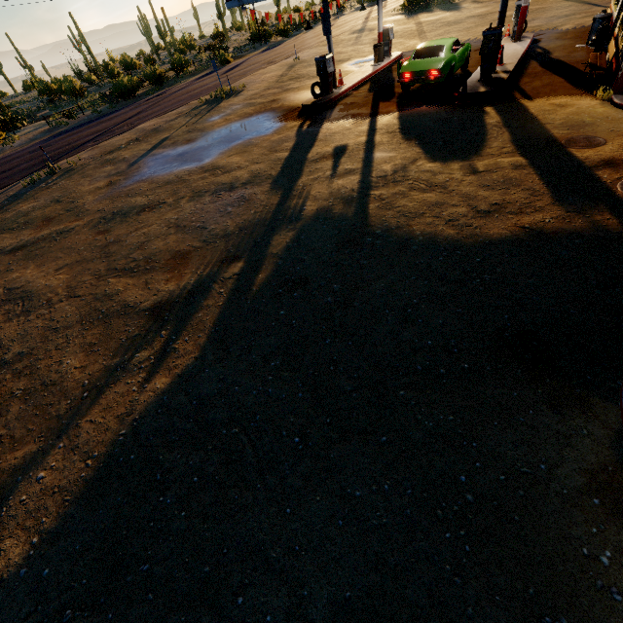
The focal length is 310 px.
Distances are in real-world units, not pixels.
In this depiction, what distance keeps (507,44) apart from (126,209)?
66.7 ft

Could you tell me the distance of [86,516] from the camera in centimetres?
382

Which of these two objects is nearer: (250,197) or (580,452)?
(580,452)

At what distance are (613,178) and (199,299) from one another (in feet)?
28.8

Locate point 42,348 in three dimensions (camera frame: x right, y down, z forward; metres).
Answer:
(-5.32, 0.72, 6.16)

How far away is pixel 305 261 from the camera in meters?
6.52

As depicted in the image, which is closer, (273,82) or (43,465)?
(43,465)

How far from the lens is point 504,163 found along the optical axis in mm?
7727

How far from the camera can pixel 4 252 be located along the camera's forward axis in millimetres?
9695

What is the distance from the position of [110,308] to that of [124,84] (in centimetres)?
2957

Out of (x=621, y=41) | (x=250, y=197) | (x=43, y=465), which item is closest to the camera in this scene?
(x=43, y=465)

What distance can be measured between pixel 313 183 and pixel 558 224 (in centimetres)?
593

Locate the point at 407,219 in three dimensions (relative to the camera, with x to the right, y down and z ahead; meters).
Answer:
(2.13, -2.05, 6.93)

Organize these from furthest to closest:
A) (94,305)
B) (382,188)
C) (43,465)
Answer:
(382,188) → (94,305) → (43,465)

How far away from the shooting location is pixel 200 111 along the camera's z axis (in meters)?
18.5

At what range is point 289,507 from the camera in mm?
3467

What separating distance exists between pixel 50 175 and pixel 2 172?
4865mm

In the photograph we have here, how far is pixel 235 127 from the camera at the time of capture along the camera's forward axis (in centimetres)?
1505

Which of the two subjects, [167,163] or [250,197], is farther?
[167,163]

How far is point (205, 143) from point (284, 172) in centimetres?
639

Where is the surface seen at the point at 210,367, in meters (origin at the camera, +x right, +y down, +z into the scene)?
(-1.62, 0.90, 5.02)

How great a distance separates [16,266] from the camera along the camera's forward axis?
29.2ft

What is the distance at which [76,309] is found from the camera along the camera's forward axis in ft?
22.5
